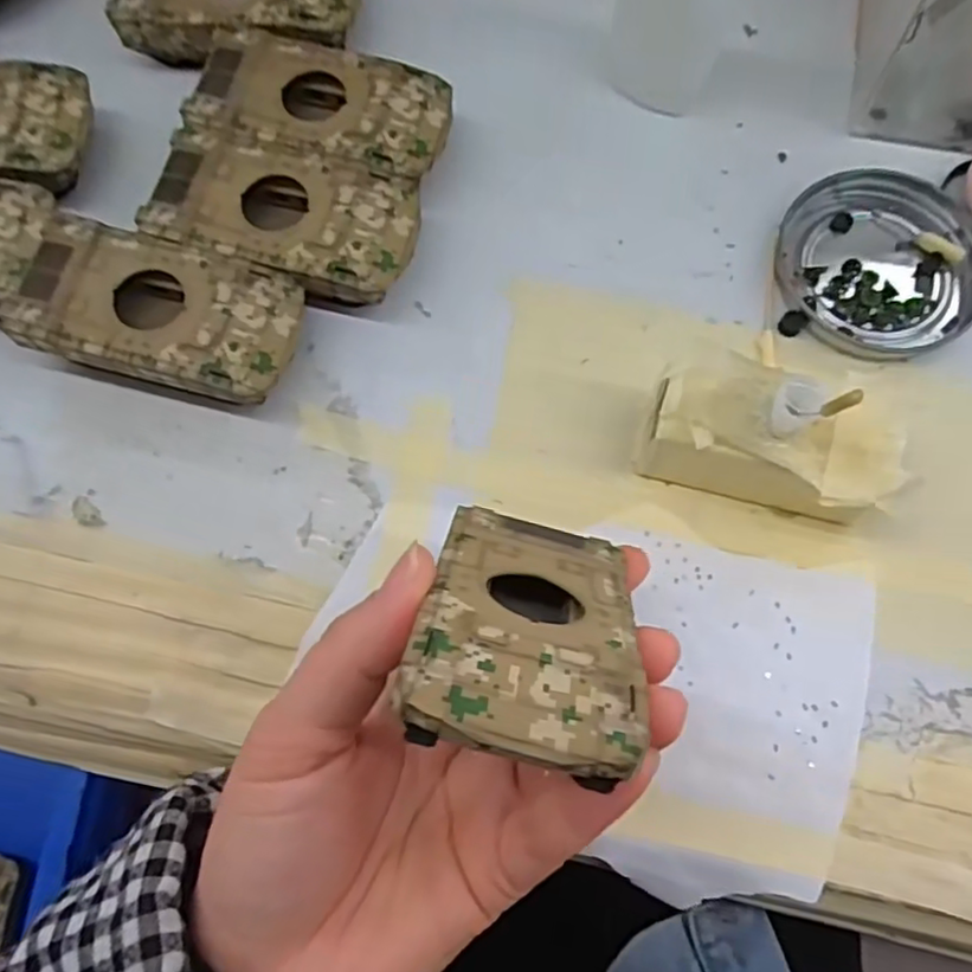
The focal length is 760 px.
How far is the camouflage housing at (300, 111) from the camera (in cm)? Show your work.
Edge pixels: (203, 70), (448, 133)
Physical size ~ 9.9 cm
Size in pixels = sqrt((448 - 203)**2 + (133 - 70)**2) = 253 px
Distance from the camera = focal length * physical size / size in pixels = 760 * 9.9 / 253 = 29.7 cm
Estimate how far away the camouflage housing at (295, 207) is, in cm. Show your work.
Edge pixels: (159, 177), (413, 254)
Physical size ~ 10.0 cm
Size in pixels = sqrt((413 - 159)**2 + (254 - 177)**2) = 265 px
Distance from the camera = focal length * physical size / size in pixels = 760 * 10.0 / 265 = 28.7 cm
